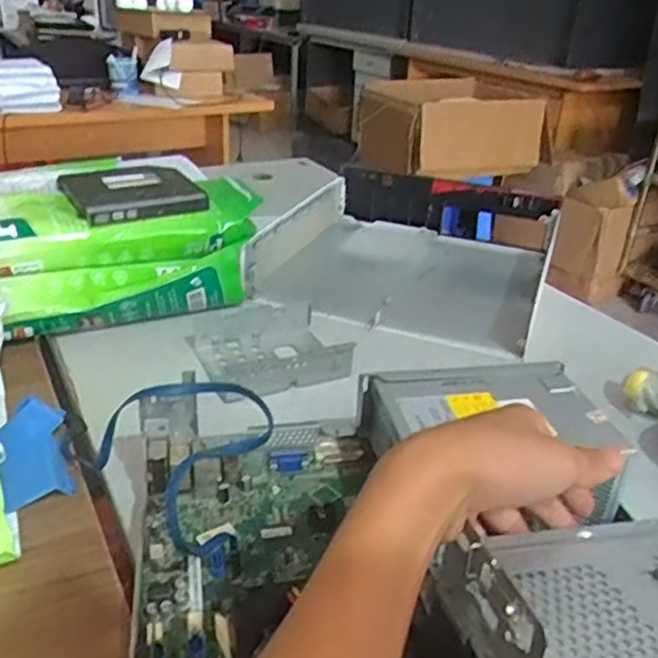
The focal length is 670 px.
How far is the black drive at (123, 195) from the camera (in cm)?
75.7
